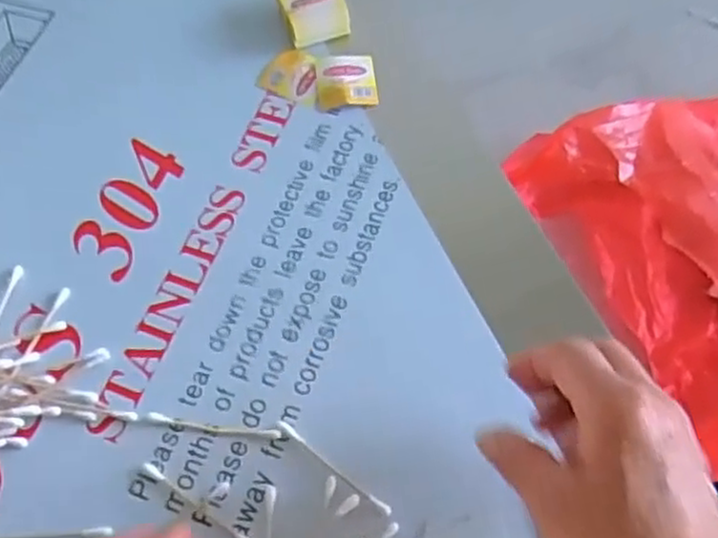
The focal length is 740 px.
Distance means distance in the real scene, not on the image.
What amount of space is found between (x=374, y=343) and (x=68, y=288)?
0.612 feet

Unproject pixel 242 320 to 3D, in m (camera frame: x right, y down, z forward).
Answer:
(-0.066, 0.030, 0.424)

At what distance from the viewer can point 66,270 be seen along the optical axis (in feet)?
1.471

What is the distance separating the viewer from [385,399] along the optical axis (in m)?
0.397

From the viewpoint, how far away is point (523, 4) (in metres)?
1.135

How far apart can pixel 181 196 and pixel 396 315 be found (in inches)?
6.21

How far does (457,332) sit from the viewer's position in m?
0.409

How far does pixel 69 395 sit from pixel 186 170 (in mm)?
157

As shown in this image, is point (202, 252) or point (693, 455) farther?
point (202, 252)

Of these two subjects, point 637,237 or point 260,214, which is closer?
point 260,214

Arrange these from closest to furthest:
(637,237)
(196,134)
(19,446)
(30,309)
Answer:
(19,446), (30,309), (196,134), (637,237)

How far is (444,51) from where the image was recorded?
107.0 cm

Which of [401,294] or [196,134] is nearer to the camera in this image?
[401,294]

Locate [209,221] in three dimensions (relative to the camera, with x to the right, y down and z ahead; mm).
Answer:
(-92, -29, 456)

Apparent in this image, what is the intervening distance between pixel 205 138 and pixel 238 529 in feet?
0.814

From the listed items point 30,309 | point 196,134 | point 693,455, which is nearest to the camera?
point 693,455

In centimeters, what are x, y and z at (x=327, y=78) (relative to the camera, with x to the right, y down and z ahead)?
(-2.1, -12.7, 49.6)

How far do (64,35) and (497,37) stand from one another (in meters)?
0.700

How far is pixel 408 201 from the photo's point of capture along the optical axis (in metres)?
0.452

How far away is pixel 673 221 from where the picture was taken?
79.8 centimetres

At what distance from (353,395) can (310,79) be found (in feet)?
0.728

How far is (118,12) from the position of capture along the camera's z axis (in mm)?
542

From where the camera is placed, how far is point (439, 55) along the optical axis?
1067 mm
